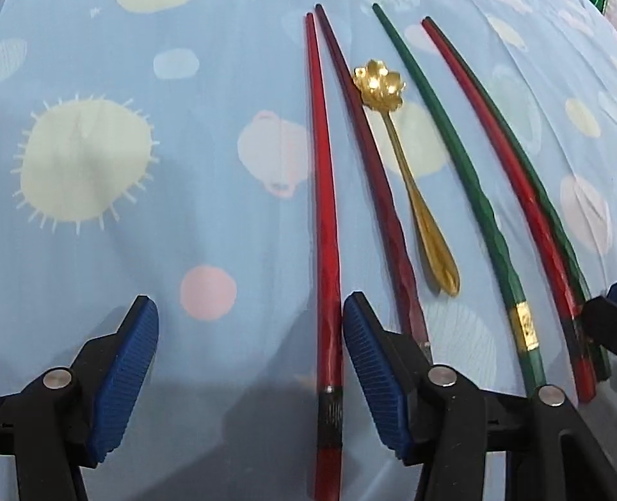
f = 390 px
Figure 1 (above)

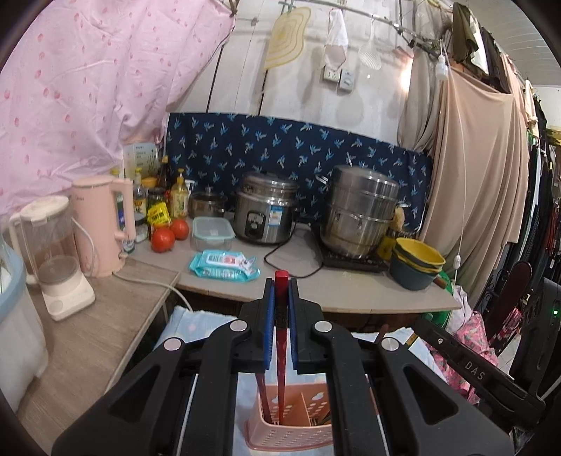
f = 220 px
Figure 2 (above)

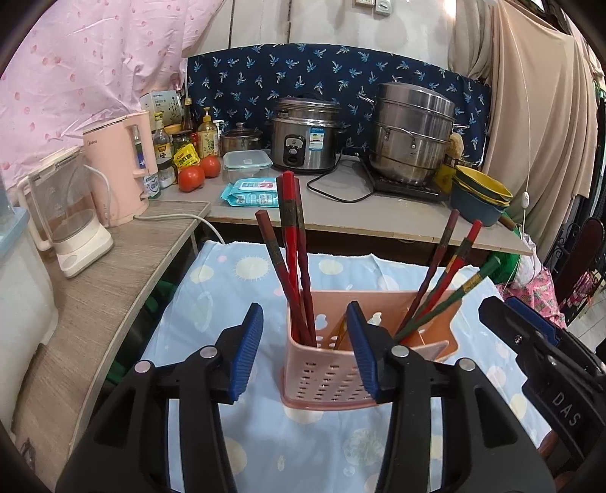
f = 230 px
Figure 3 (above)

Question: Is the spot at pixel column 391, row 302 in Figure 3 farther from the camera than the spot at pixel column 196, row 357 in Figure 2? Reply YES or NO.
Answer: YES.

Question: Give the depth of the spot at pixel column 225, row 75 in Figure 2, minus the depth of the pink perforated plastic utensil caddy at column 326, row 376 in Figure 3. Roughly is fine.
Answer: 75cm.

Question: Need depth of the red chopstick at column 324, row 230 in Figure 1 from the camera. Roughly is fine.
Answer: 15cm.

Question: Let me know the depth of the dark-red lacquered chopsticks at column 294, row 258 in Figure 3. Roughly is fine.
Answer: 18cm.

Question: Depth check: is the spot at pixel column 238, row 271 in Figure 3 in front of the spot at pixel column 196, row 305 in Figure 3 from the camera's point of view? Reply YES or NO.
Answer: NO.

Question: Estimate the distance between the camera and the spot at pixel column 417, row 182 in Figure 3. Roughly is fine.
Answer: 68cm.

